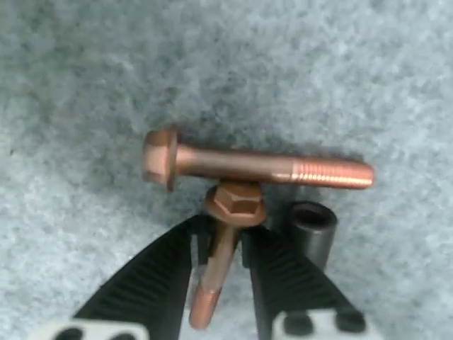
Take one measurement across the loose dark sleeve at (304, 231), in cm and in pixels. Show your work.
Real span ≈ 1.7 cm
Edges: (281, 225), (332, 240)
Span in the image = √((332 - 281)² + (240 - 225)²) = 53 px
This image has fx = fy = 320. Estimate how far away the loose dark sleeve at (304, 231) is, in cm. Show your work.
Depth = focal length · real span / span in the image = 320 · 1.7 / 53 = 10.3 cm
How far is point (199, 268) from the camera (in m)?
0.13
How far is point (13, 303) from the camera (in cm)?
13.6
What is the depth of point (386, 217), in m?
0.12
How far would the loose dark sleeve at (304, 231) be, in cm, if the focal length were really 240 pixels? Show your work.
Depth = focal length · real span / span in the image = 240 · 1.7 / 53 = 7.7 cm
